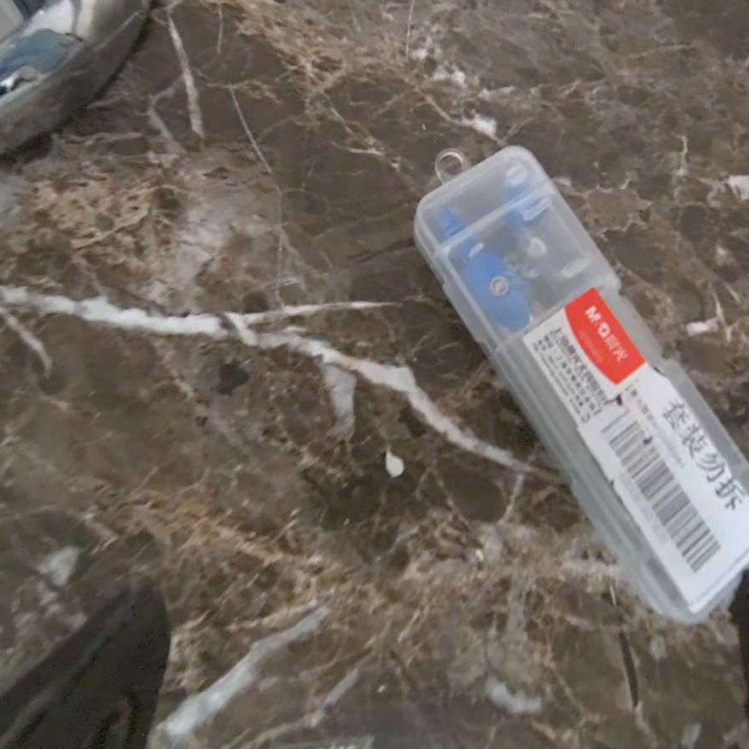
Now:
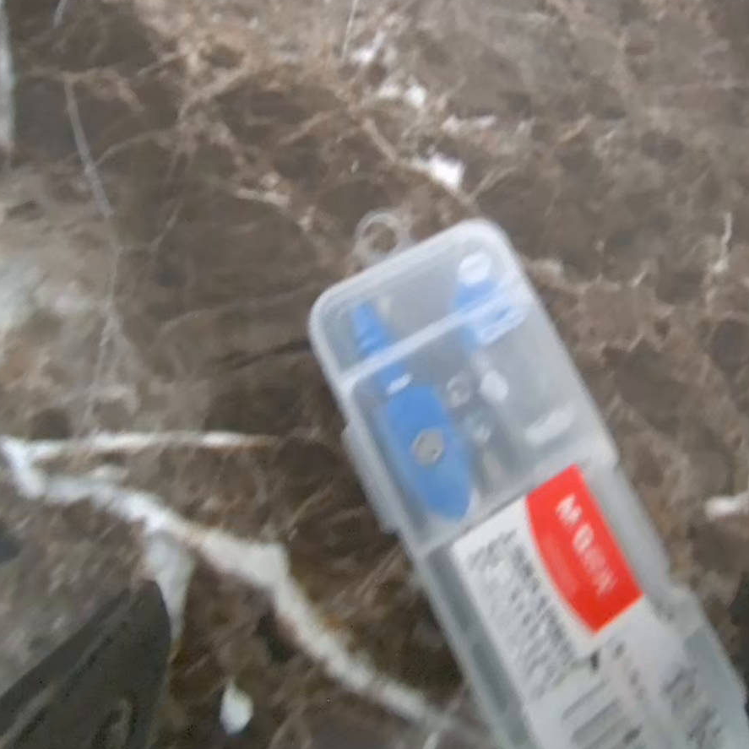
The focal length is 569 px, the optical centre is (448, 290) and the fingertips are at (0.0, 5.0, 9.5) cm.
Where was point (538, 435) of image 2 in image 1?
[568, 273]
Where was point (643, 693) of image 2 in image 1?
[651, 418]
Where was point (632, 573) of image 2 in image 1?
[638, 349]
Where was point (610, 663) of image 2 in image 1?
[629, 401]
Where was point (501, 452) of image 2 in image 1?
[545, 285]
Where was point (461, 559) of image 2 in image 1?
[528, 345]
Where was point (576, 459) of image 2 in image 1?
[594, 285]
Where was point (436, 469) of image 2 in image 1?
[506, 297]
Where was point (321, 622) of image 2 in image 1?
[440, 411]
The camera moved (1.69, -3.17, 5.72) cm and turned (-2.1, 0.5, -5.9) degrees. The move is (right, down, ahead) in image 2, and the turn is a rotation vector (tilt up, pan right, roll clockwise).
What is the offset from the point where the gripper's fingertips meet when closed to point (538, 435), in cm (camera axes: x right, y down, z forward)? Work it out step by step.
In image 1: (568, 273)
Lens distortion: small
Corrected for the turn = (568, 273) rotated by (2.1, -0.5, 5.9) degrees = (565, 264)
Parallax in y = 264 − 435 = -171 px
Pixels from centre = 264 − 290 = -26 px
Depth = (focal length × move down − pixels from centre × move ahead) / parallax = (569 × (-3.17) − (-26) × 5.72) / (-171) = (-1803.73 − (-148.72)) / (-171) = -1655.01 / (-171) = 9.7 cm
Right of the camera ≈ 1.5 cm
Down from the camera ≈ 2.3 cm
Offset = (right, down, depth) − fingertips = (1.5, 2.3, 9.7) − (0.0, 5.0, 9.5) = (1.5, -2.7, 0.2) cm
Would closing now pinch that exact spot? no
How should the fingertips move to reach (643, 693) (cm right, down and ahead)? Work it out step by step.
In image 1: (651, 418)
Lens distortion: small
Corrected for the turn = (651, 418) rotated by (2.1, -0.5, 5.9) degrees = (631, 416)
Parallax in y = 416 − 693 = -277 px
Pixels from centre = 416 − 290 = 126 px
Depth = (focal length × move down − pixels from centre × move ahead) / parallax = (569 × (-3.17) − 126 × 5.72) / (-277) = (-1803.73 − 720.72) / (-277) = -2524.45 / (-277) = 9.1 cm
Right of the camera ≈ 3.1 cm
Down from the camera ≈ 6.0 cm
Offset = (right, down, depth) − fingertips = (3.1, 6.0, 9.1) − (0.0, 5.0, 9.5) = (3.1, 1.0, -0.4) cm
Would closing now pinch that exact spot? maybe
